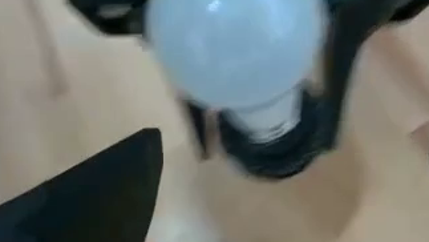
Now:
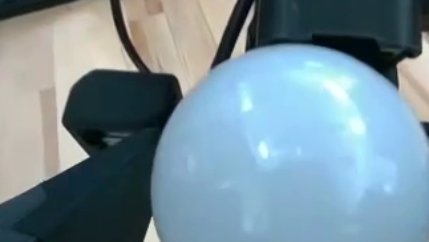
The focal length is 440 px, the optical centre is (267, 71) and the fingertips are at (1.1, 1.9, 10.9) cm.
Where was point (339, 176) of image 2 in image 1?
[260, 19]
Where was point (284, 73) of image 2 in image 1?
out of view
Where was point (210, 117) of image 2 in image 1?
out of view
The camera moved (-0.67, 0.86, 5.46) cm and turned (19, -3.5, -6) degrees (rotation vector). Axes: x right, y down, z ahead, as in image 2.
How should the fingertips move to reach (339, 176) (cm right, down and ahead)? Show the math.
In image 1: (260, 19)
Lens distortion: small
With the camera's turn undone = (260, 19) rotated by (-19, 3.5, 6) degrees = (285, 167)
Disparity in x = 285 - 339 = -54 px
Pixels from centre = 285 - 267 = 18 px
Depth = (focal length × move right - pixels from centre × move ahead) / disparity = (440 × (-0.67) - 18 × 5.46) / (-54) = (-294.8 - 98.28) / (-54) = -393.08 / (-54) = 7.3 cm
Right of the camera = (x - centre x) × depth / focal length = (339 - 267) × 7.3 / 440 = 1.2 cm
Down from the camera = (y - centre y) × depth / focal length = (176 - 71) × 7.3 / 440 = 1.7 cm
Offset = (right, down, depth) - fingertips = (1.2, 1.7, 7.3) - (1.1, 1.9, 10.9) = (0.1, -0.2, -3.6) cm
Between the fingers? maybe
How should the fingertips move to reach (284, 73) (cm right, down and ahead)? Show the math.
In image 1: out of view, so can't triangulate
Depth ≈ 9.2 cm
Right of the camera = (x - centre x) × depth / focal length = (284 - 267) × 9.2 / 440 = 0.4 cm
Down from the camera = (y - centre y) × depth / focal length = (73 - 71) × 9.2 / 440 = 0.0 cm
Offset = (right, down, depth) - fingertips = (0.4, 0.0, 9.2) - (1.1, 1.9, 10.9) = (-0.7, -1.9, -1.7) cm
Between the fingers? no
